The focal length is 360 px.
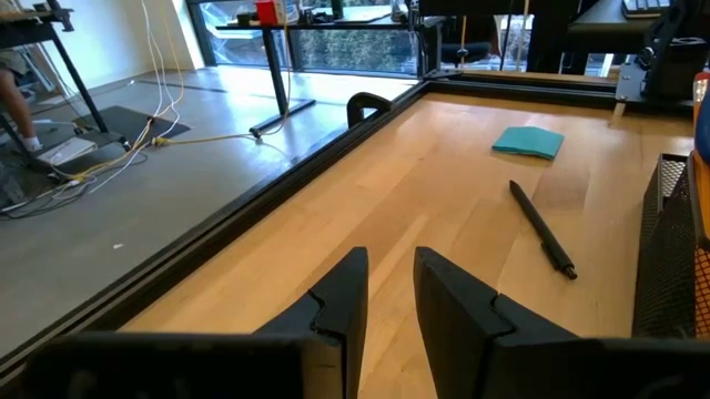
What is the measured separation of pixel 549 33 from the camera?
2.723ft

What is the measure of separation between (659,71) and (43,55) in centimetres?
462.0

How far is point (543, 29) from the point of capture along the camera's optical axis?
830 mm

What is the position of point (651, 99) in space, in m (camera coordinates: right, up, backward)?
(0.418, 0.148, -0.506)

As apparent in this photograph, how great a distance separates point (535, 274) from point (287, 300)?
0.661 ft

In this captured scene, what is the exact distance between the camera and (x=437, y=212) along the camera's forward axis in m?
0.373

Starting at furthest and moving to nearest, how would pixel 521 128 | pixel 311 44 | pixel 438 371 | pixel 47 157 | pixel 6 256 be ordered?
pixel 311 44, pixel 47 157, pixel 6 256, pixel 521 128, pixel 438 371

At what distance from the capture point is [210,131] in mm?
2987

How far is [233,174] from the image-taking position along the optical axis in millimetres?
2308

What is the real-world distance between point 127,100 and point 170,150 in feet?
5.487

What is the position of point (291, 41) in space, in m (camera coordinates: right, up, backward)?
(-0.698, 1.692, -3.740)

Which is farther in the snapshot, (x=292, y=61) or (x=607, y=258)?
(x=292, y=61)

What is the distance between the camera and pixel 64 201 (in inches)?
87.52

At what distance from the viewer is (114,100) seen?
383.7 cm

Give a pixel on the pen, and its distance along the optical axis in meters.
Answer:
(541,228), 0.326 meters

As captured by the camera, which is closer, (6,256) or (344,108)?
(6,256)

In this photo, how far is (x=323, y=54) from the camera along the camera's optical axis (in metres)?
3.689

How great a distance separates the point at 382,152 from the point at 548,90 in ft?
1.050
